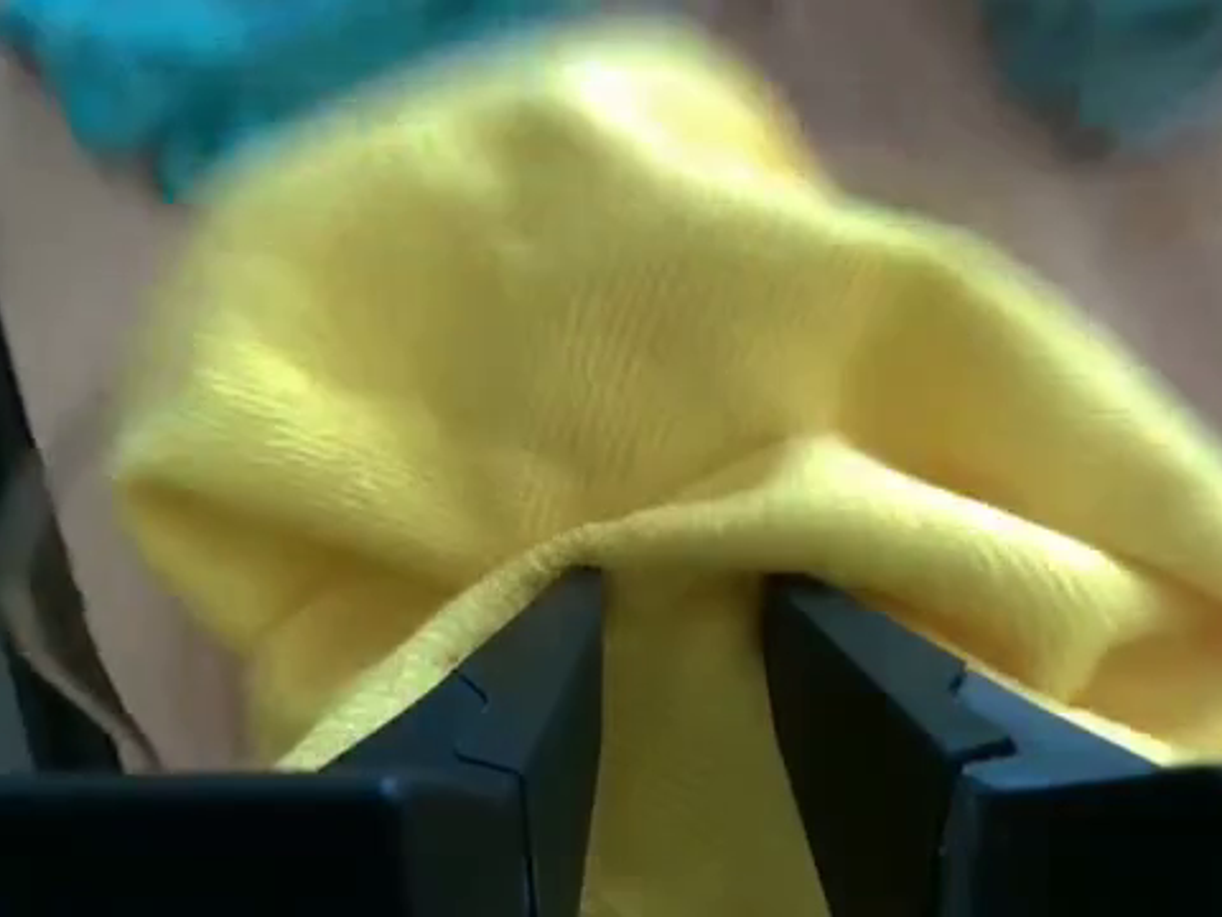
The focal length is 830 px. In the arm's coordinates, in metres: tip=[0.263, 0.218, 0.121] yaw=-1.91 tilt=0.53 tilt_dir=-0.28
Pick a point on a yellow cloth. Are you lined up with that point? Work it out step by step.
Yellow cloth: pixel (546, 342)
Spot straight below the gripper: (692, 601)
Gap right in the image: about -0.020 m
Gap up in the image: about 0.034 m
Image right, in the arm's axes = (cos(yaw), sin(yaw)) = (cos(-1.91), sin(-1.91)) = (-0.333, -0.943)
Image up, in the arm's axes = (-sin(yaw), cos(yaw)) = (0.943, -0.333)
Move = gap right * image right + gap up * image up = -0.020 * (-0.333, -0.943) + 0.034 * (0.943, -0.333) = (0.039, 0.008) m
New position = tip + move = (0.263, 0.218) + (0.039, 0.008) = (0.302, 0.226) m
Length of the move = sqrt(0.039^2 + 0.008^2) = 0.040 m
Lined up (within 0.02 m)? 0.040 >= 0.02, so no
